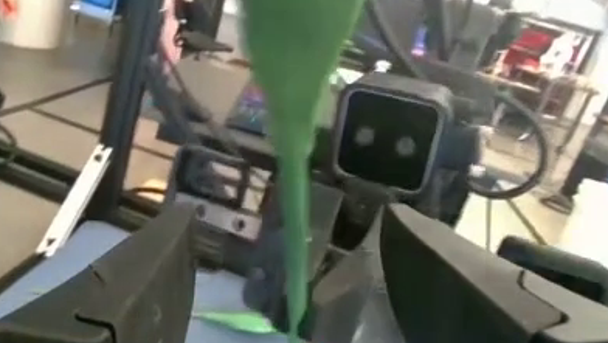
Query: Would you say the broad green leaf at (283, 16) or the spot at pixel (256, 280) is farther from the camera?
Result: Given the broad green leaf at (283, 16) and the spot at pixel (256, 280), the farther one from the lens is the spot at pixel (256, 280).
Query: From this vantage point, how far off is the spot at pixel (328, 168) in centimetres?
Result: The z-distance from the camera to the spot at pixel (328, 168) is 21.5 centimeters.
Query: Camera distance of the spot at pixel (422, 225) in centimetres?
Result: The spot at pixel (422, 225) is at a depth of 9.6 centimeters.
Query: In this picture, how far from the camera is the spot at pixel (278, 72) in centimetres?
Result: From the viewpoint of this photo, the spot at pixel (278, 72) is 8.9 centimeters away.
